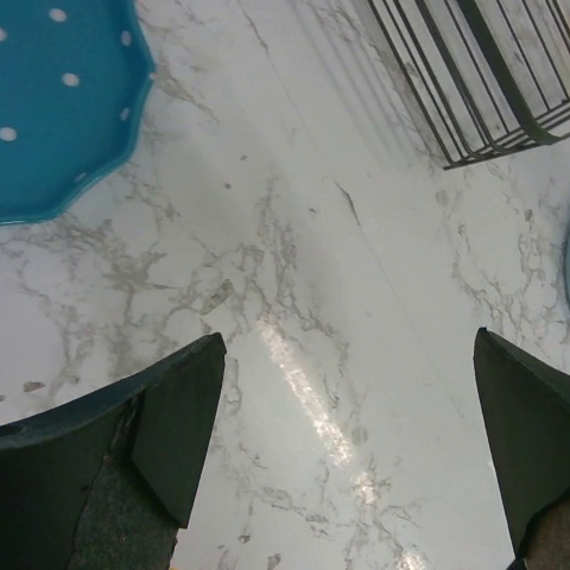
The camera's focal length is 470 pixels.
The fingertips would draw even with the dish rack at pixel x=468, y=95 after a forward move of 0.30 m.
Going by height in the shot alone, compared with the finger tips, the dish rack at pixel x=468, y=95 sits higher.
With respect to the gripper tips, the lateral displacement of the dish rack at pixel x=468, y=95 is 0.10 m to the right.
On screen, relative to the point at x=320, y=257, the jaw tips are lower.
